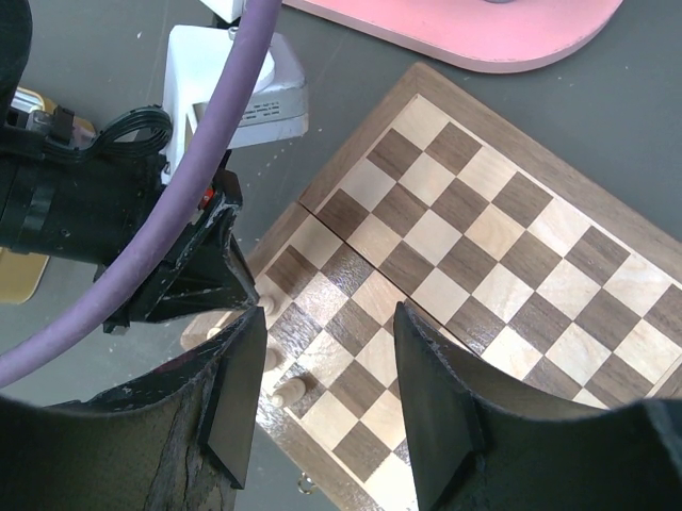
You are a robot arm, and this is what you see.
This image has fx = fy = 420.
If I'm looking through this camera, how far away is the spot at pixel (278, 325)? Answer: 31.0 cm
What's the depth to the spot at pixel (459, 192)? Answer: 29.9 cm
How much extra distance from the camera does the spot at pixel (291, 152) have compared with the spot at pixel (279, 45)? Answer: 20.1 cm
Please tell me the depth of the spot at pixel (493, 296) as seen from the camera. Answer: 28.6 cm
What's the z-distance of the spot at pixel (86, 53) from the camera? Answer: 40.2 cm
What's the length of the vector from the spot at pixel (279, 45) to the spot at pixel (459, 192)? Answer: 18.5 cm
